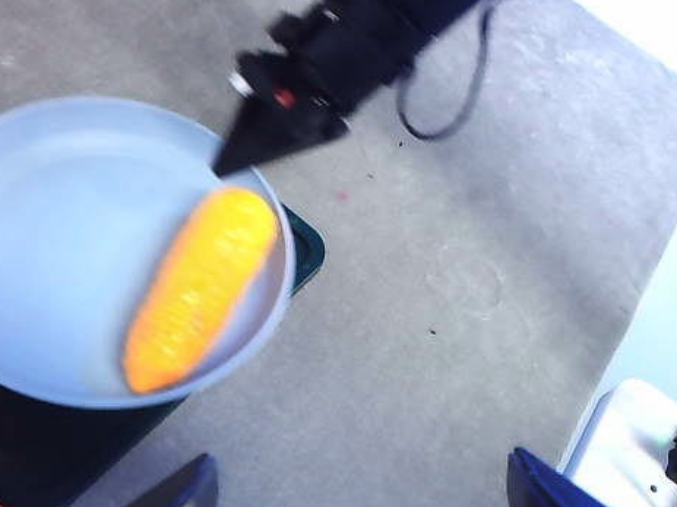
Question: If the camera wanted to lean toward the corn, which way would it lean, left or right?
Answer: left

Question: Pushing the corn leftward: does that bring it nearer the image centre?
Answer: no

